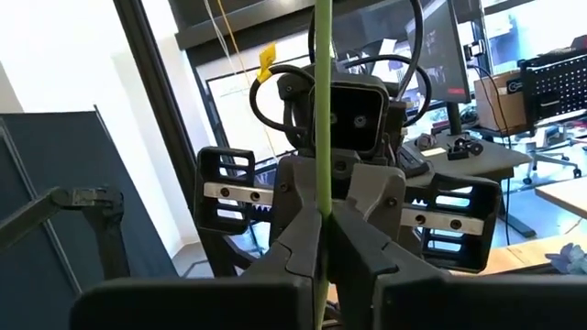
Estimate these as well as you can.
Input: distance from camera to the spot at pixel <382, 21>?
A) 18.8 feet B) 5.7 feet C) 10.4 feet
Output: C)
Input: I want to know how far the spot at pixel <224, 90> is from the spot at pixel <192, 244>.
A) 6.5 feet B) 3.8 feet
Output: A)
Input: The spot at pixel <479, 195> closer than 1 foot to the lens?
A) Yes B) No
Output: A)
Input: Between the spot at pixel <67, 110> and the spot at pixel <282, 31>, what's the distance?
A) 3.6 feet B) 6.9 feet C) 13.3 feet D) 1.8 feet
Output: B)
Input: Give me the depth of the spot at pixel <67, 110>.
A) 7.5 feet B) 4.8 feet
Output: A)
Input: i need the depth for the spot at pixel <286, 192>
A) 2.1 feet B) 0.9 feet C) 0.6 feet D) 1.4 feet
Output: C)
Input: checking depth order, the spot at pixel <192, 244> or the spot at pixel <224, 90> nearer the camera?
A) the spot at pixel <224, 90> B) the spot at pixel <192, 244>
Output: A)
